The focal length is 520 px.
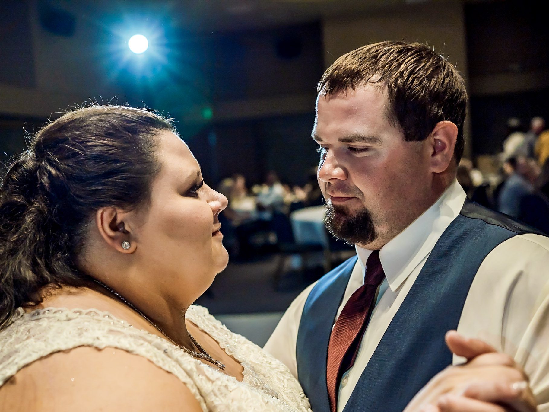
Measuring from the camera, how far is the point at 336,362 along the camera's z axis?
1.34m

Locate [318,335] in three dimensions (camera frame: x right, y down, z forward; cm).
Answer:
(12, 37, 148)

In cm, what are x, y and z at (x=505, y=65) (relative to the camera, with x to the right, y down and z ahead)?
(442, -269, 995)

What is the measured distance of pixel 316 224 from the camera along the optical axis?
524 centimetres

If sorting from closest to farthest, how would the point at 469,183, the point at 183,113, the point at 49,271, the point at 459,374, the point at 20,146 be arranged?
the point at 459,374 < the point at 49,271 < the point at 20,146 < the point at 469,183 < the point at 183,113

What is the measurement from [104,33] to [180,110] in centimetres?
463

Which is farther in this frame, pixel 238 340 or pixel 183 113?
pixel 183 113

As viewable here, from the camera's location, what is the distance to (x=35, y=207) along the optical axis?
3.70 ft

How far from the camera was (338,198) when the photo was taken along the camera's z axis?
1394mm

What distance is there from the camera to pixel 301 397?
142 centimetres

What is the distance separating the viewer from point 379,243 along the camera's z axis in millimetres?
1383

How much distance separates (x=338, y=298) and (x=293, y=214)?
14.6 ft

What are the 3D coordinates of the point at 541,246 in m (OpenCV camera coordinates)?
(0.59, 0.09, 1.15)

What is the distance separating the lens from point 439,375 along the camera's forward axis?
805 millimetres

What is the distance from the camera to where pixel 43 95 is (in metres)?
4.07

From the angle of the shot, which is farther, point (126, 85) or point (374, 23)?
point (374, 23)

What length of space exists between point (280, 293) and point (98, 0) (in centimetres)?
326

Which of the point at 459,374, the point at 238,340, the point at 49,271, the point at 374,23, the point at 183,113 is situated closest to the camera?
the point at 459,374

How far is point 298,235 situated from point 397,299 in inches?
165

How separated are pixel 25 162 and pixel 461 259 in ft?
3.37

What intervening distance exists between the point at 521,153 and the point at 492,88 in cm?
507

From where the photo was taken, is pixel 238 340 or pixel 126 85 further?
pixel 126 85

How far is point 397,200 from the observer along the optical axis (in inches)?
53.3
